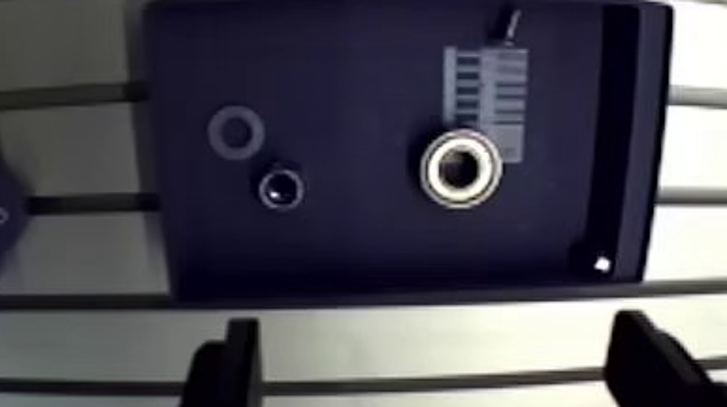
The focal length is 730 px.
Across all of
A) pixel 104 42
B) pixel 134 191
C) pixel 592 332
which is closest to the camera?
pixel 104 42

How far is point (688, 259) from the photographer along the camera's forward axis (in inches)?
13.61

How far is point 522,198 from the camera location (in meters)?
0.318

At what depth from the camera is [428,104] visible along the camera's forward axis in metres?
0.300

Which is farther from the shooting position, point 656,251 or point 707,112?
point 656,251

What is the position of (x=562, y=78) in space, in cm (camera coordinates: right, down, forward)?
(8.6, -5.4, 30.1)

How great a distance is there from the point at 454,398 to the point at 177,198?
6.91 inches

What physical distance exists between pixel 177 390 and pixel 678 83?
0.288 meters

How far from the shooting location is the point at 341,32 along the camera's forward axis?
288 mm

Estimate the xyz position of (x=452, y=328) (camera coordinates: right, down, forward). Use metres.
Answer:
(0.044, 0.060, 0.346)

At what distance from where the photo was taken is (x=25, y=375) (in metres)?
0.335

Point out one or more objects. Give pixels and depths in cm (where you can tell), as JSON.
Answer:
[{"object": "smaller shiny ring", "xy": [277, 183]}, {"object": "pale striped label", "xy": [484, 83], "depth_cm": 29.9}, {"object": "shallow dark tray", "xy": [345, 257], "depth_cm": 32.0}, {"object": "bearing", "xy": [462, 168], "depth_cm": 30.8}, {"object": "flat grey washer", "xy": [238, 130], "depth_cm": 29.6}]

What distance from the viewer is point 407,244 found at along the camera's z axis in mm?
321

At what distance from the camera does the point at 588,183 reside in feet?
1.046

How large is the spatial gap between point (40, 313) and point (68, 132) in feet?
0.308

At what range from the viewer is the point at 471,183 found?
30.6cm

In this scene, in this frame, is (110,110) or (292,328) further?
(292,328)

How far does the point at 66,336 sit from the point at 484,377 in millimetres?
213
